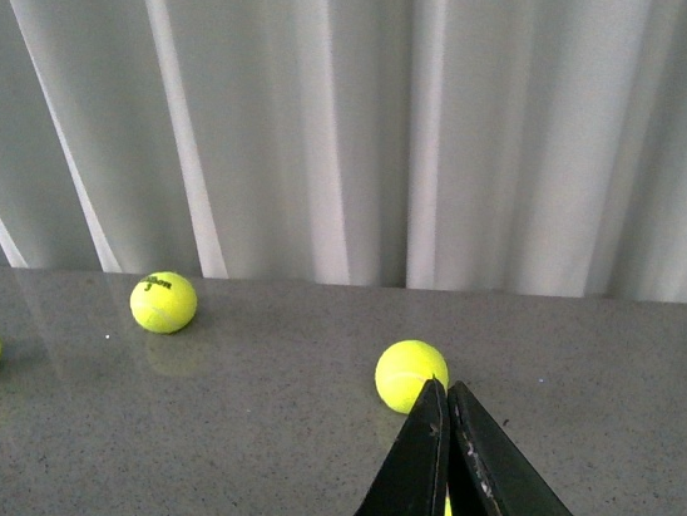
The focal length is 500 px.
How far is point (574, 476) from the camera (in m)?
0.42
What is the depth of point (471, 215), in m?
0.62
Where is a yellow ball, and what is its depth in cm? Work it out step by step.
Position in the image: (162, 298)
Endpoints: (163, 273), (163, 333)
Size in pixels = 333 − 273 = 60 px
Physical size ≈ 6.8 cm
Distance from the camera = focal length × physical size / size in pixels = 500 × 6.8 / 60 = 56.7 cm
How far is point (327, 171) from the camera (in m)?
0.59
